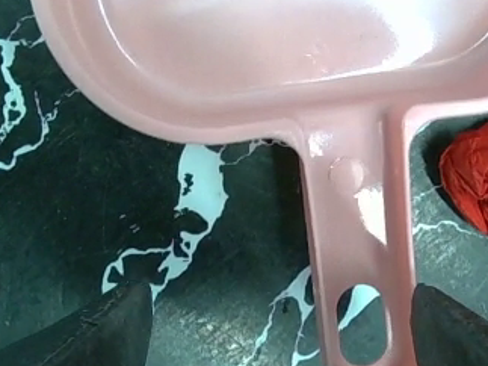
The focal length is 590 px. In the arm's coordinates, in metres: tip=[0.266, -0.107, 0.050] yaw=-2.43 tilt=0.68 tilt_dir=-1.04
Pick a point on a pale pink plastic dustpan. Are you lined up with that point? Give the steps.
Pale pink plastic dustpan: at (322, 6)
Going straight down, the gripper lands at: (263, 262)
Gap right in the picture ≈ 0.016 m
Gap up in the picture ≈ 0.075 m
Picture right, in the arm's axes = (cos(yaw), sin(yaw)) = (cos(-2.43), sin(-2.43)) = (-0.757, -0.653)
Picture up, in the arm's axes = (-sin(yaw), cos(yaw)) = (0.653, -0.757)
Move = gap right × picture right + gap up × picture up = 0.016 × (-0.757, -0.653) + 0.075 × (0.653, -0.757) = (0.037, -0.067) m
Goal = tip + move = (0.266, -0.107) + (0.037, -0.067) = (0.303, -0.174) m
Length of the move = √(0.037² + (-0.067)²) = 0.077 m
Lined up (within 0.02 m)? 0.077 ≥ 0.02, so no
